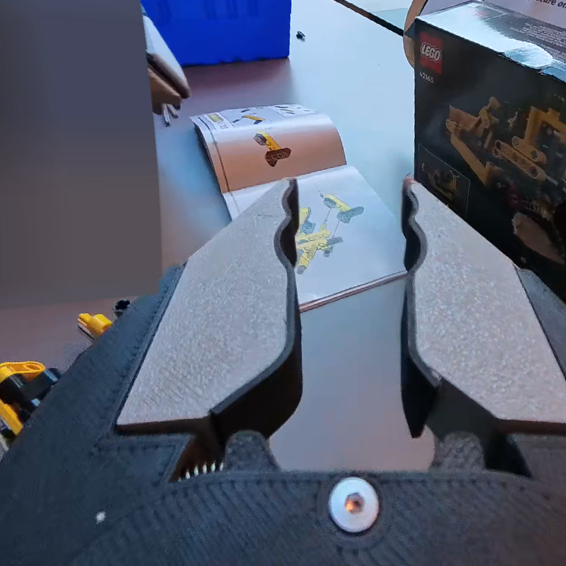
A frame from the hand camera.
Can you tell how far the spot at pixel (186,356) is from the camera? Reply in plain English. The spot at pixel (186,356) has a depth from the camera of 7.9 cm.
For my depth test, please say which of the spot at pixel (367,90) and the spot at pixel (519,332) is the farther object. Reply in plain English. When the spot at pixel (367,90) and the spot at pixel (519,332) are compared by camera distance, the farther is the spot at pixel (367,90).
Does the spot at pixel (222,9) fall at a range of less than 30 cm from the camera? Reply YES or NO. NO
Tell me the distance between the spot at pixel (311,186) and the spot at pixel (519,332). Reply in plain English. The distance separating the spot at pixel (311,186) and the spot at pixel (519,332) is roughly 23.8 cm.
Check whether the distance from the camera to the spot at pixel (396,551) is below 2 cm. Reply YES or NO. NO
The spot at pixel (367,90) to the spot at pixel (396,551), how far? Reply in plain English. The actual distance between the spot at pixel (367,90) and the spot at pixel (396,551) is close to 44.1 cm.
